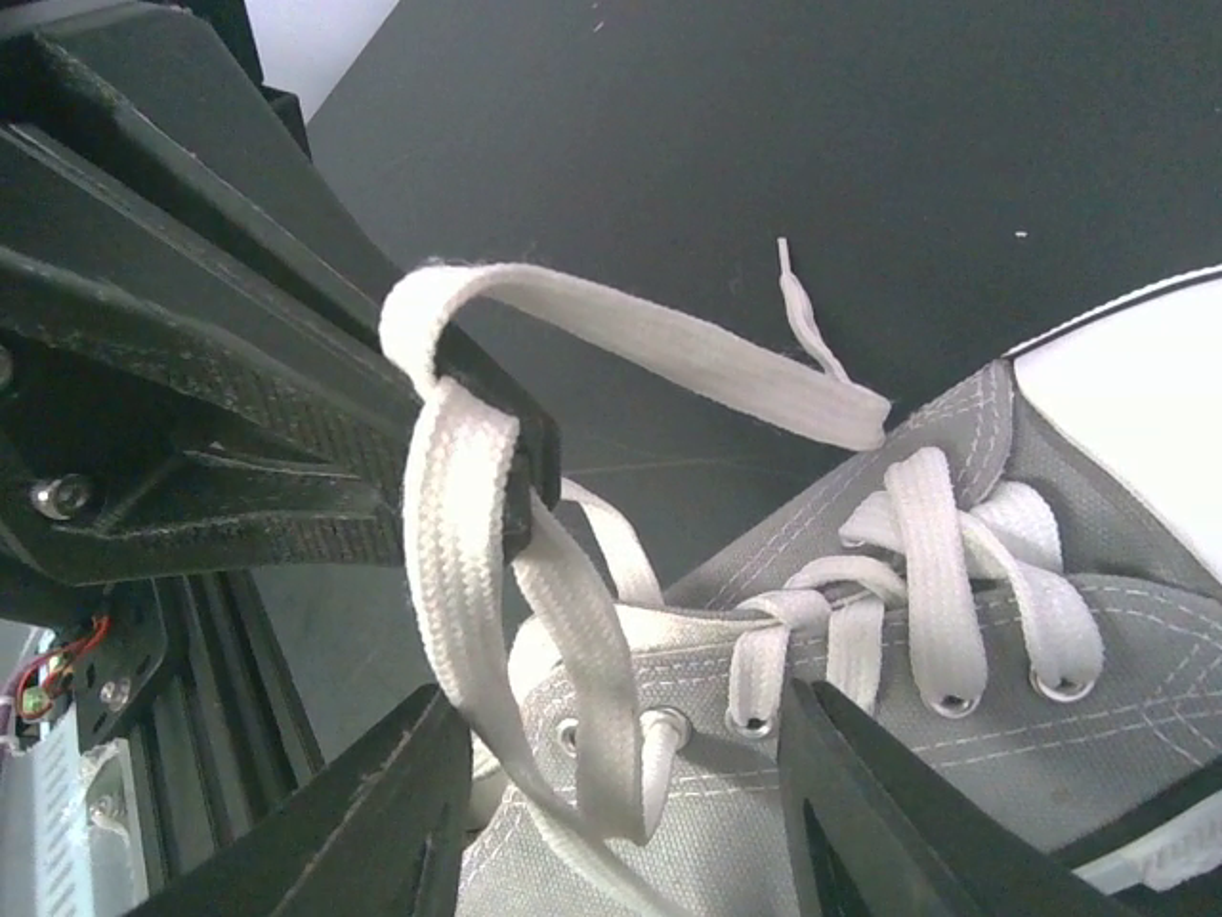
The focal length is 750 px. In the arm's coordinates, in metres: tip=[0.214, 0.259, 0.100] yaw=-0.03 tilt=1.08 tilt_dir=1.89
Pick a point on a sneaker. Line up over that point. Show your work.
Sneaker: pixel (999, 577)
Where the gripper would land: (625, 721)
Error right in the image ≈ 0.043 m
Error up in the image ≈ 0.024 m
Image right, in the arm's axes = (cos(yaw), sin(yaw)) = (cos(-0.03), sin(-0.03)) = (1.000, -0.030)
Image up, in the arm's axes = (-sin(yaw), cos(yaw)) = (0.030, 1.000)
Move = error right · image right + error up · image up = 0.043 · (1.000, -0.030) + 0.024 · (0.030, 1.000) = (0.044, 0.023) m
Target = tip + move = (0.214, 0.259) + (0.044, 0.023) = (0.258, 0.282) m
Length of the move = √(0.044² + 0.023²) = 0.050 m
Already lined up (within 0.02 m)? 0.050 ≥ 0.02, so no
